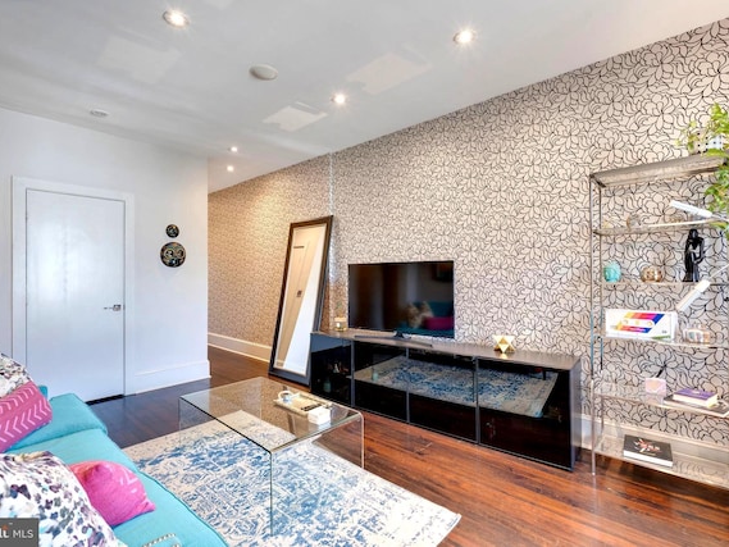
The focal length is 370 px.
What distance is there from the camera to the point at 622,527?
1.88m

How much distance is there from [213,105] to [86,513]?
319 cm

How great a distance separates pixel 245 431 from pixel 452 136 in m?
2.94

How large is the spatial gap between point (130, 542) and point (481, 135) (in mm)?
3404

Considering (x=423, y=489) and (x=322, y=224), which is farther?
(x=322, y=224)

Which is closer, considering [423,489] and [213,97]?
[423,489]

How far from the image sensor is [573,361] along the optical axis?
2.58m

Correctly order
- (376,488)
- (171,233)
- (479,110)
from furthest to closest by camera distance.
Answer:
1. (171,233)
2. (479,110)
3. (376,488)

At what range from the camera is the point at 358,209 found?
4.25 metres

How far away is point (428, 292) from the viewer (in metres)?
3.33

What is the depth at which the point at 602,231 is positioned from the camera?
8.02ft

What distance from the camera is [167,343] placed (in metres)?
4.30

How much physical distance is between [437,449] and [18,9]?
12.4ft

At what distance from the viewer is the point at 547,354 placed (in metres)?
2.81

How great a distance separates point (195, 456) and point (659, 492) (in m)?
2.90

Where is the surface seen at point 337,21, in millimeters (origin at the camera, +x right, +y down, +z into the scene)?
(-160, -1494, 2187)

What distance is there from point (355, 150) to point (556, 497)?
3.64m

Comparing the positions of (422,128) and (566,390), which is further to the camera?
(422,128)

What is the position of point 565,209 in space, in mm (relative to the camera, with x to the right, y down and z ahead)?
(1505, -481, 2793)

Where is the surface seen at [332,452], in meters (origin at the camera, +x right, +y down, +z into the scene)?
(-0.23, 1.26, 2.60)

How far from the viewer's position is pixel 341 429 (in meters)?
2.55

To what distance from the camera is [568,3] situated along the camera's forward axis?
2063mm

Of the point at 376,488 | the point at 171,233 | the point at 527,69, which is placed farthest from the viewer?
the point at 171,233
